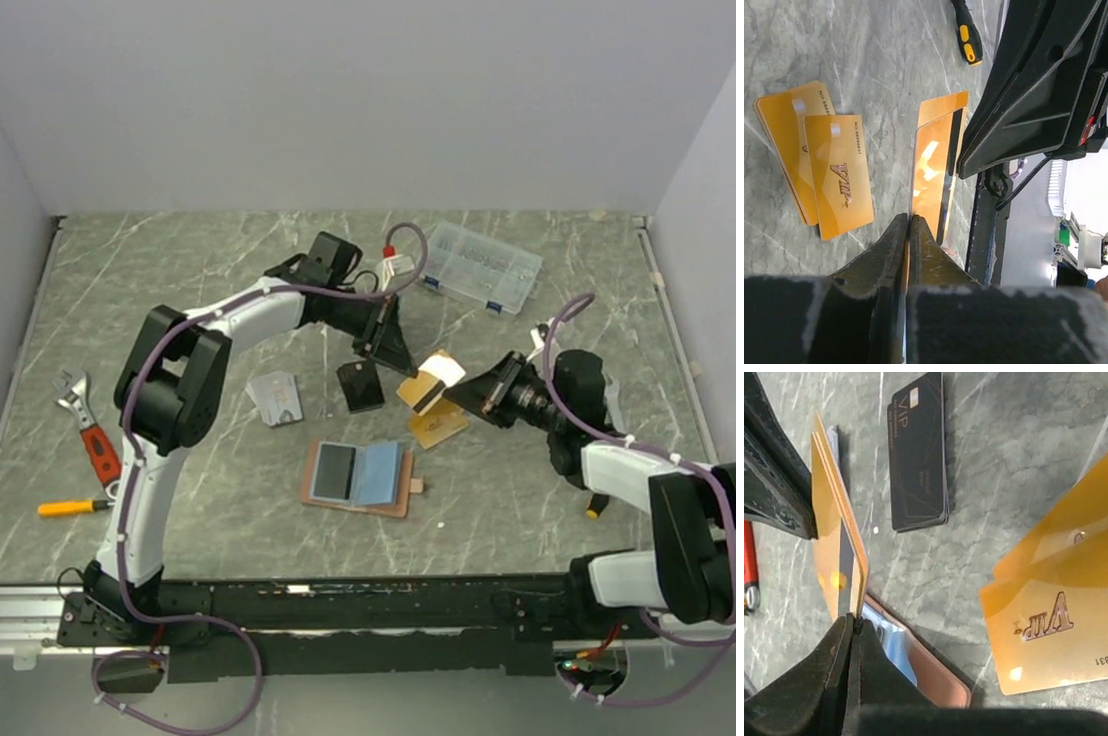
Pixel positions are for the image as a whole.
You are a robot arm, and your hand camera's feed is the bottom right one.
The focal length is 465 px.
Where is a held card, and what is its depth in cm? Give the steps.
Pixel: (917, 448)
Endpoints: (915, 379), (920, 528)
Apparent size = √((920 − 915)² + (528 − 379)²) = 149 px
Physical size ≈ 9.1 cm
Distance from the camera = focal length × physical size / apparent size = 465 × 9.1 / 149 = 28.4 cm
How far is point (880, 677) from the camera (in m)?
0.092
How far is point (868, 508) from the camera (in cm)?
35.4
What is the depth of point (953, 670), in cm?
26.4
